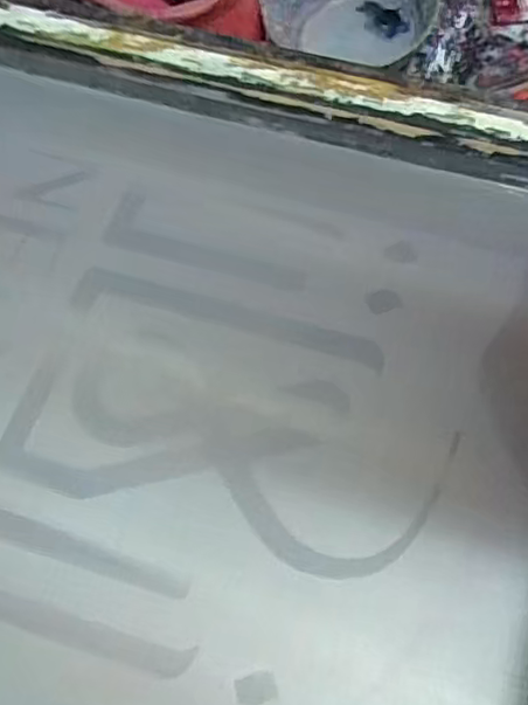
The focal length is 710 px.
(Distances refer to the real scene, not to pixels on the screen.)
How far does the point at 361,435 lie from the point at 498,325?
0.357 ft

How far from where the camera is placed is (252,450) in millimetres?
419

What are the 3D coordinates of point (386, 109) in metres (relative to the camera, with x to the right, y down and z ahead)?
(0.079, -0.153, 0.439)

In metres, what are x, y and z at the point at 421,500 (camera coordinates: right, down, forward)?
(0.090, 0.083, 0.391)

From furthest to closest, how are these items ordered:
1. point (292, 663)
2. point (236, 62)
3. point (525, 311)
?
point (236, 62) > point (525, 311) > point (292, 663)

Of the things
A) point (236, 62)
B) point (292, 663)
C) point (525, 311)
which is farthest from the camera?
point (236, 62)

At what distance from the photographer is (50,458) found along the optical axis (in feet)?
1.45

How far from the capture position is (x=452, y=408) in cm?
40.6

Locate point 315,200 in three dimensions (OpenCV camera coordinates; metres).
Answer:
(0.038, -0.100, 0.466)

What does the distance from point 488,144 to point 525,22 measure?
1.094 ft

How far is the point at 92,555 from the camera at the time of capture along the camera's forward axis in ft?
1.38

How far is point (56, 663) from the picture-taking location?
404mm

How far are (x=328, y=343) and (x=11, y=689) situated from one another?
251 millimetres

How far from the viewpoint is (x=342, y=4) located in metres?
0.70

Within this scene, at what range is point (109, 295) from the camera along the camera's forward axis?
1.584 ft

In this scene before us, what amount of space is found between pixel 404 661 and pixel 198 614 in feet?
0.37

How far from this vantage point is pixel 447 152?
439mm

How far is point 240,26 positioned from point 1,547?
47.8cm

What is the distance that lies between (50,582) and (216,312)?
0.18 m

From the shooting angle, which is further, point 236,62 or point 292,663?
point 236,62

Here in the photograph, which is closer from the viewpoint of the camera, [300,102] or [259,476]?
[259,476]

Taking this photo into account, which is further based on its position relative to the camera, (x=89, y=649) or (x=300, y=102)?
(x=300, y=102)

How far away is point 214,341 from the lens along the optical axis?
0.45 m
